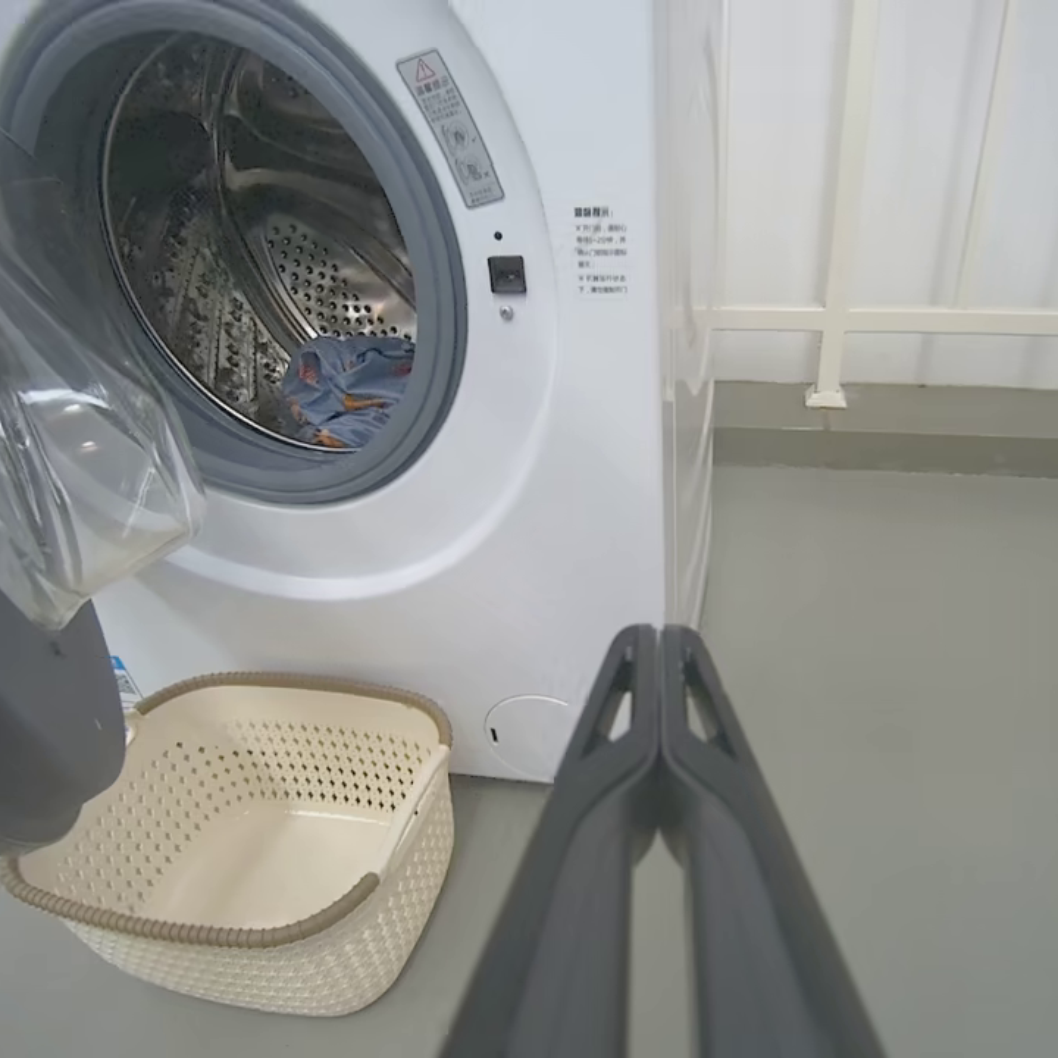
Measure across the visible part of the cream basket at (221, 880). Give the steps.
Actual size ≈ 24.0 cm
Edges: (203, 998), (255, 676)
Size in pixels = √((255 − 203)² + (998 − 676)²) = 326 px
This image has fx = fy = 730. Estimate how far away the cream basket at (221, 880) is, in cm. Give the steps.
Depth = focal length × actual size / size in pixels = 730 × 24.0 / 326 = 53.7 cm
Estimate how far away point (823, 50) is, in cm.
93.1
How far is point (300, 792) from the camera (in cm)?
62.7
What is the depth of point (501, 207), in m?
0.406
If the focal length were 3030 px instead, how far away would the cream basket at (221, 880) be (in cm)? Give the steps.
Depth = focal length × actual size / size in pixels = 3030 × 24.0 / 326 = 223.1 cm
